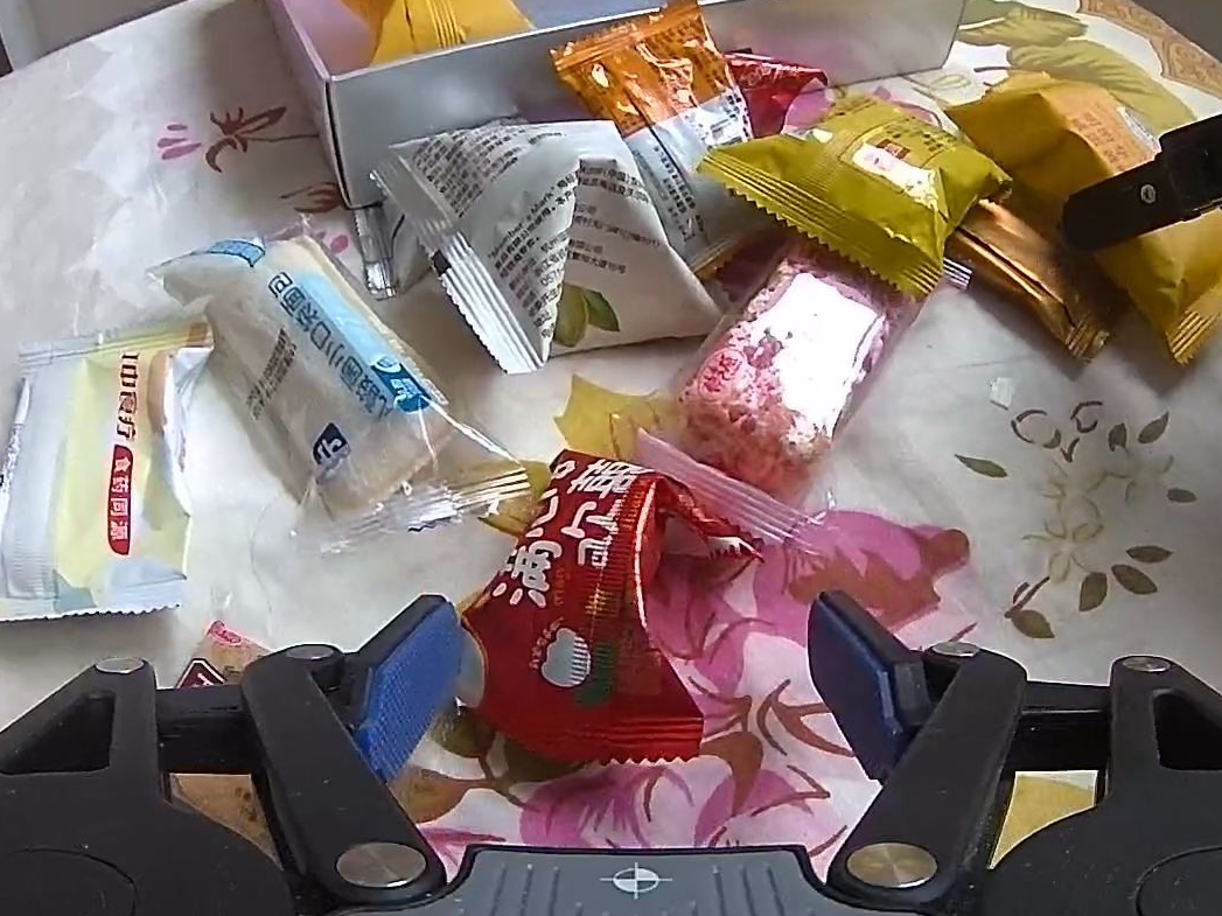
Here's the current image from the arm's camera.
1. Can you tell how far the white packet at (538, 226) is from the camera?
Approximately 0.190 m.
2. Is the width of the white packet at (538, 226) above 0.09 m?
No.
